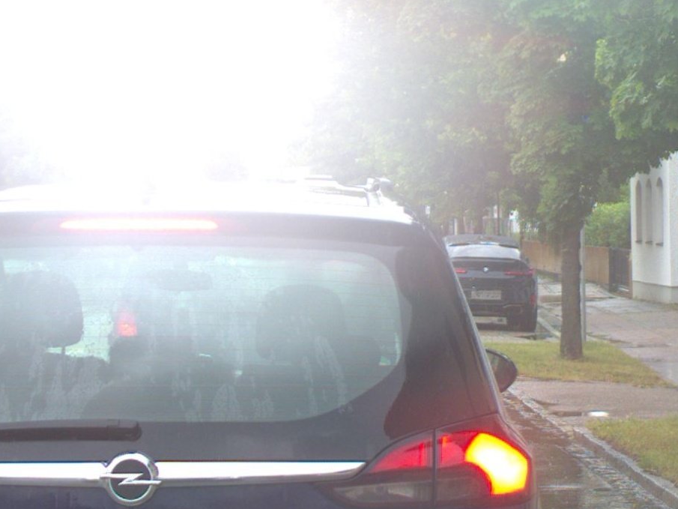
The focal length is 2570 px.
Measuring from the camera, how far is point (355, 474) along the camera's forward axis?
201 inches

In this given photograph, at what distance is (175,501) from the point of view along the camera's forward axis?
5.02 metres

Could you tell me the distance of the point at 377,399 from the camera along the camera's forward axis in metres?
5.17

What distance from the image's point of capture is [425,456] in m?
4.99

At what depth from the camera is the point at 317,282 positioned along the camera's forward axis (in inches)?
201

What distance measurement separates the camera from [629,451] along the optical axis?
1791 centimetres

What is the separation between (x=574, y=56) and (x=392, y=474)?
28.2 meters

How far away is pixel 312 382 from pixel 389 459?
0.71 ft

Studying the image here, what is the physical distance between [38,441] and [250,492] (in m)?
0.43

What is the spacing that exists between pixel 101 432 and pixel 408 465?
0.61 meters

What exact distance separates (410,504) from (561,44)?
954 inches

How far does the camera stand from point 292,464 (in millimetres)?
5027

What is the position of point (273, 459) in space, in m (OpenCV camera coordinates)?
(-0.13, 0.41, 5.10)

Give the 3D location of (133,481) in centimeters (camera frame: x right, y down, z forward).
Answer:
(-40, 44, 501)

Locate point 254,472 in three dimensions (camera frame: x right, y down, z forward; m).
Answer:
(-0.17, 0.42, 5.00)

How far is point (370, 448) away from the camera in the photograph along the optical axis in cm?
504

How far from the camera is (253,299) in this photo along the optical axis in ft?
16.5
